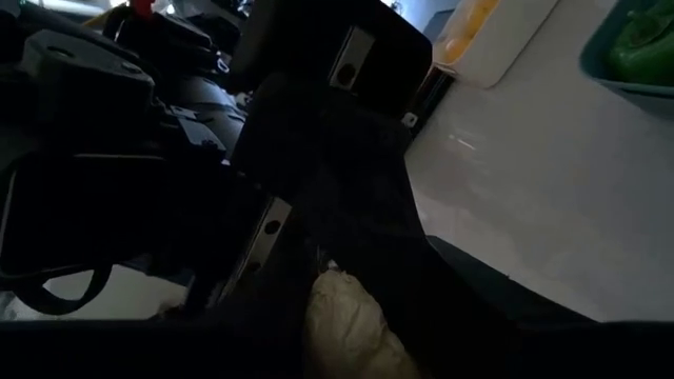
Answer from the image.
Query: Which of pixel <502, 118> or pixel <583, 258> is the shorter distance from the camera? Tell me briefly.
Result: Pixel <583, 258>.
Query: For this image, determine the depth of pixel <543, 240>. Round it. Answer in a sentence.
Result: It's roughly 36 cm from the lens.
Query: what's the real distance pixel <583, 258> to pixel <502, 85>
Round it. Tell me briefly.
Result: Looks like 31 cm.
